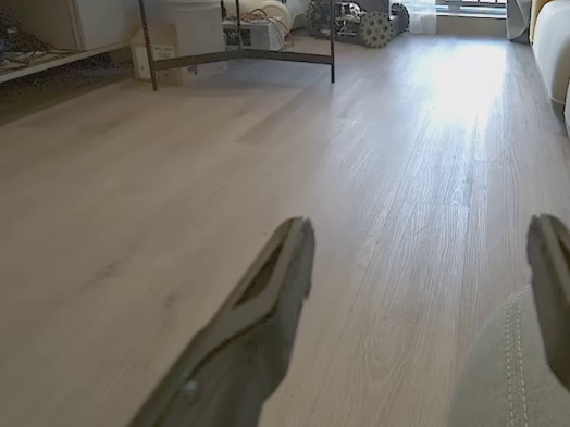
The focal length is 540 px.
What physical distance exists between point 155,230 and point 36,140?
0.780 meters

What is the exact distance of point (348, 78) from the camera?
2.301m

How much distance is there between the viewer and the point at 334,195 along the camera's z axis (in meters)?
1.314

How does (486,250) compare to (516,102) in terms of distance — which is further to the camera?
(516,102)

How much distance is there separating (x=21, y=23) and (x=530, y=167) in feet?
6.073

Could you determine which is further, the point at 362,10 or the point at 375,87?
the point at 362,10

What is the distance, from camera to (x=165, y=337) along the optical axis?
917 millimetres

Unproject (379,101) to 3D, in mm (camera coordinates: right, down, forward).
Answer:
(344, -415, 1974)

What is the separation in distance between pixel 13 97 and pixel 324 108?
118.4cm

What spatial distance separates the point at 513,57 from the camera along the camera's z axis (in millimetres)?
2601

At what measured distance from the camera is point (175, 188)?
55.79 inches

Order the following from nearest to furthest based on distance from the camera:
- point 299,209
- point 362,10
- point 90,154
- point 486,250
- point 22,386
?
point 22,386 < point 486,250 < point 299,209 < point 90,154 < point 362,10

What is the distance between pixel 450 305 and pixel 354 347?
18.4 cm

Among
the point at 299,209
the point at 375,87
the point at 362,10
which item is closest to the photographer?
the point at 299,209

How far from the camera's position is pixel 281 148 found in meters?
1.608

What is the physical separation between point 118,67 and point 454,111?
62.58 inches

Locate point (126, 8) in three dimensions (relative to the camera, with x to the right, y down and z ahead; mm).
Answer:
(-604, -801, 2209)

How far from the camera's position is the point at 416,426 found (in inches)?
27.76

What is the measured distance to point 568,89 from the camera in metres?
1.348

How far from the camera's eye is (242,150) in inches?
63.40

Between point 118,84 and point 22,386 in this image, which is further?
point 118,84

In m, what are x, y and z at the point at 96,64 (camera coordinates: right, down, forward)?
(-0.844, -0.690, 2.670)

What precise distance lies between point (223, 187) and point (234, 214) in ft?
0.506
